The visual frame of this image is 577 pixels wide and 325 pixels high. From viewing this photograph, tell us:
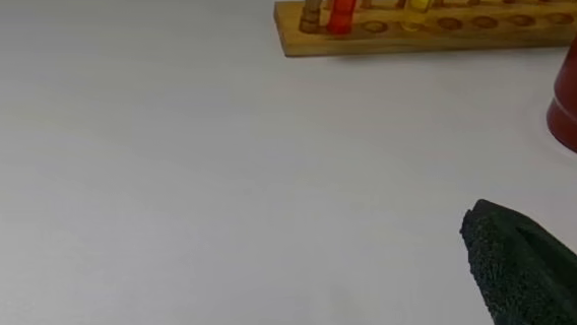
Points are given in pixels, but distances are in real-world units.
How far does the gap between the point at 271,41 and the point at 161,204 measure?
0.640 ft

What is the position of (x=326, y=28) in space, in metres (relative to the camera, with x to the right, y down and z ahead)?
(0.026, -0.102, 0.540)

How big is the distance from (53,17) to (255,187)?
25.9 cm

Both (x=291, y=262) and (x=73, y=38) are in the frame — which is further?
(x=73, y=38)

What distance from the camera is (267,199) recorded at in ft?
1.343

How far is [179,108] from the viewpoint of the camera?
466 millimetres

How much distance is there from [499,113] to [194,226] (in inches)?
9.23

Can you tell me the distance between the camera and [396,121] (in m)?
0.476

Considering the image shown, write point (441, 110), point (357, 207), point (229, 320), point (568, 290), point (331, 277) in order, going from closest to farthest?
point (568, 290), point (229, 320), point (331, 277), point (357, 207), point (441, 110)

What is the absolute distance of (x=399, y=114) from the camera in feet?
1.581

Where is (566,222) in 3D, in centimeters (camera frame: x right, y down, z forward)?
(15.9, 3.7, 41.9)

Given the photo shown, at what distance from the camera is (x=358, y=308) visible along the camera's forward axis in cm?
35.7

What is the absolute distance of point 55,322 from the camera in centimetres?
32.6

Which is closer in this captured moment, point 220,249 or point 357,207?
point 220,249

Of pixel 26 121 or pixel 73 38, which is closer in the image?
pixel 26 121

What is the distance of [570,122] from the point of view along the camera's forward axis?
0.465 m

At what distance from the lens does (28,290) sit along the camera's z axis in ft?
1.109

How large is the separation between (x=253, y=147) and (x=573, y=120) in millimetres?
202

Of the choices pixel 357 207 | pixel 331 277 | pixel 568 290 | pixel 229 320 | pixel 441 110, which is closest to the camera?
pixel 568 290

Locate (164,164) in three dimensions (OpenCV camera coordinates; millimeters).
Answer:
(-81, 1, 424)

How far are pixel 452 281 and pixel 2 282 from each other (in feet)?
0.816

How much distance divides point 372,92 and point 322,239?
0.147 meters

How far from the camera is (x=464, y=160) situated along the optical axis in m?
0.452
